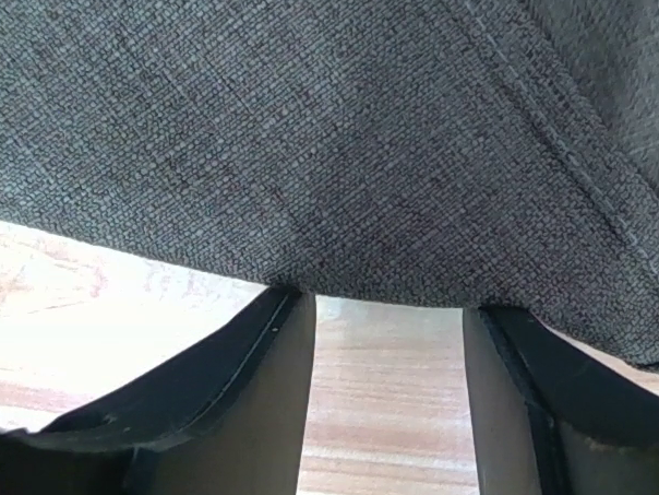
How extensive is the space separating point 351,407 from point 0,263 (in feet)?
0.298

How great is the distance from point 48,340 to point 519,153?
0.129 meters

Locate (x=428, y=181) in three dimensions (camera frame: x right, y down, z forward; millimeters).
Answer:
(17, -11, 121)

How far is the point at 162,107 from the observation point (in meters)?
0.122

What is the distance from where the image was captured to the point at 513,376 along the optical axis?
89mm

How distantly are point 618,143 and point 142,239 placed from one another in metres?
0.088

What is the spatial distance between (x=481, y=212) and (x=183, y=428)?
0.069 metres

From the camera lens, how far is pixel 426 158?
12.0cm

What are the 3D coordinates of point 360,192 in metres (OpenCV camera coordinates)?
(0.006, -0.010, 0.125)

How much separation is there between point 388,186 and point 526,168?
0.078 ft

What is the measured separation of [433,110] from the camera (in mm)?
116

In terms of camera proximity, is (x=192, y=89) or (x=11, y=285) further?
(x=11, y=285)

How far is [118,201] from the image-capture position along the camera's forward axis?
5.18 inches

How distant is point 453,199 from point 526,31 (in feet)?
0.101

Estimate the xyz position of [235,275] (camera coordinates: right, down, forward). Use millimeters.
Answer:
(-18, 5, 138)

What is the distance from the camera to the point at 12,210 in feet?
0.445

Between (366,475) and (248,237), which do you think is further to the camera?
(366,475)

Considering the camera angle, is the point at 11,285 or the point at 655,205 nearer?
the point at 655,205

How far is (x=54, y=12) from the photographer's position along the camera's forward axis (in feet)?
0.388

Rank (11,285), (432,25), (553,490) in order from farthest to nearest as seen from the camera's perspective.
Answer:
1. (11,285)
2. (432,25)
3. (553,490)

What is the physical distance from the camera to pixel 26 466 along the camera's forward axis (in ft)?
0.144

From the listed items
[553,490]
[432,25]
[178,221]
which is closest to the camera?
[553,490]

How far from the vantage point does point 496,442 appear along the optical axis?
0.327ft
